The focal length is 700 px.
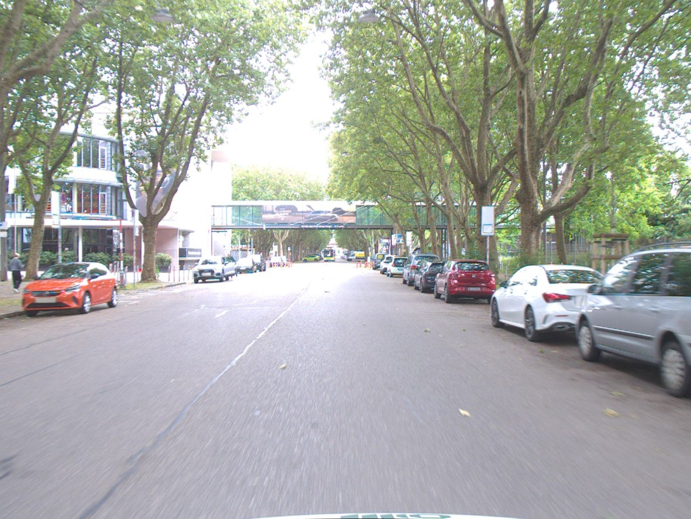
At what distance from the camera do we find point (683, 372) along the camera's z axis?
795cm

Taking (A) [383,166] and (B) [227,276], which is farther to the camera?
(A) [383,166]

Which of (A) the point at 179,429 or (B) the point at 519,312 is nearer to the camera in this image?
(A) the point at 179,429

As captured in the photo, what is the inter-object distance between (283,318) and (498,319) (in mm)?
5213

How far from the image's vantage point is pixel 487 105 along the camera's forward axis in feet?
115

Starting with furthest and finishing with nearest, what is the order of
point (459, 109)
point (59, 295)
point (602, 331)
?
point (459, 109)
point (59, 295)
point (602, 331)

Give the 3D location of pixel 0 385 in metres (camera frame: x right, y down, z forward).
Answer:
(-4.23, 1.47, 8.64)

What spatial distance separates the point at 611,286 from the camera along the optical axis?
1040 centimetres

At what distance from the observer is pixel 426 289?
31.1m

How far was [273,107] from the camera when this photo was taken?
43405mm

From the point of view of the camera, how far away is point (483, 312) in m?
20.4

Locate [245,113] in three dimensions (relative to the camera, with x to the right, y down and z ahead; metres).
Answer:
(-6.66, -9.25, 46.66)

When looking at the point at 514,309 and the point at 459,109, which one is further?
the point at 459,109

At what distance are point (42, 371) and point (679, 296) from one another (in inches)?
326

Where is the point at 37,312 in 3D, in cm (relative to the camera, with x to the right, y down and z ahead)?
(-891, 145, 2036)

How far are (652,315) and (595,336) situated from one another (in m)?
1.94

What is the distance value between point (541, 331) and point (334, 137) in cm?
3956

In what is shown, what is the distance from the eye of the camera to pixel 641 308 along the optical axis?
903 cm

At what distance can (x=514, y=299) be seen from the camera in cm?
1471

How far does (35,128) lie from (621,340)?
4353cm

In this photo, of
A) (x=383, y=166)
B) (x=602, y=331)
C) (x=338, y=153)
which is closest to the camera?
(x=602, y=331)

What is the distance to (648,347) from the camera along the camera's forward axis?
8.80 m

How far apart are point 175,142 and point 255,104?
304 inches
